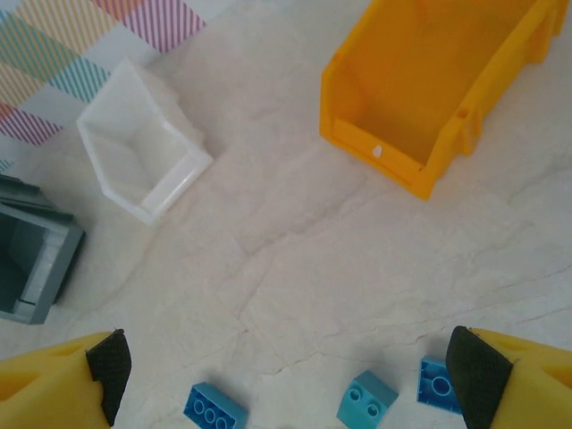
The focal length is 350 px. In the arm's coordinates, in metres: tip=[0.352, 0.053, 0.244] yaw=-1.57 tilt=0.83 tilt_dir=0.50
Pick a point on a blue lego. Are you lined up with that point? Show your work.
Blue lego: at (368, 398)
Where the gripper would land, going straight down: (417, 317)
Error right in the image ≈ -0.036 m
Error up in the image ≈ -0.058 m
Image right, in the arm's axes = (cos(yaw), sin(yaw)) = (cos(-1.57), sin(-1.57)) = (0.001, -1.000)
Image up, in the arm's axes = (-sin(yaw), cos(yaw)) = (1.000, 0.001)
Move = error right × image right + error up × image up = -0.036 × (0.001, -1.000) + (-0.058) × (1.000, 0.001) = (-0.058, 0.036) m
Target = tip + move = (0.352, 0.053) + (-0.058, 0.036) = (0.294, 0.089) m
Distance to move = √((-0.058)² + 0.036²) = 0.068 m
Lined up (within 0.02 m)? 0.068 ≥ 0.02, so no
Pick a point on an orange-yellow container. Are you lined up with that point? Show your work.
Orange-yellow container: at (412, 84)
Where the gripper would land, going straight down: (417, 317)
Error right in the image ≈ 0.017 m
Error up in the image ≈ 0.212 m
Image right, in the arm's axes = (cos(yaw), sin(yaw)) = (cos(-1.57), sin(-1.57)) = (0.001, -1.000)
Image up, in the arm's axes = (-sin(yaw), cos(yaw)) = (1.000, 0.001)
Move = error right × image right + error up × image up = 0.017 × (0.001, -1.000) + 0.212 × (1.000, 0.001) = (0.212, -0.017) m
Target = tip + move = (0.352, 0.053) + (0.212, -0.017) = (0.564, 0.036) m
Distance to move = √(0.212² + (-0.017)²) = 0.213 m
Lined up (within 0.02 m)? 0.213 ≥ 0.02, so no
